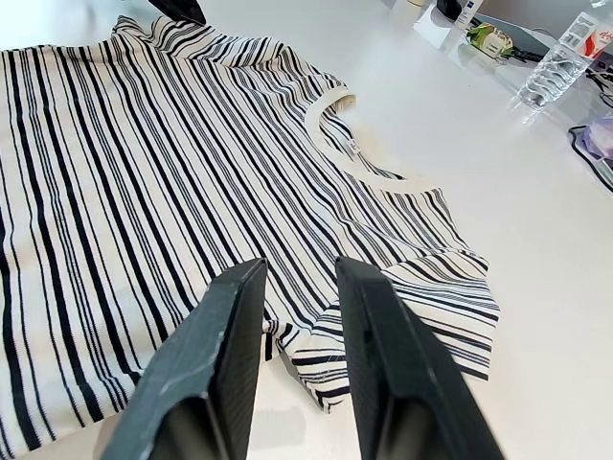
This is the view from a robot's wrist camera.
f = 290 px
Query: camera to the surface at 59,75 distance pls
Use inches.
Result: 9.0 inches
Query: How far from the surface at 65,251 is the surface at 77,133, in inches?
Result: 3.9 inches
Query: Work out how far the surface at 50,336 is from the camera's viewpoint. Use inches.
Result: 5.2 inches
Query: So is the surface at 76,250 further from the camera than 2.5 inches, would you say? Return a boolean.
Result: True
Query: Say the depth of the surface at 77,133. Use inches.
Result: 7.9 inches
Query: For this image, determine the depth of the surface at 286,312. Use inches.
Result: 6.7 inches
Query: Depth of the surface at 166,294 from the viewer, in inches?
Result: 6.2 inches
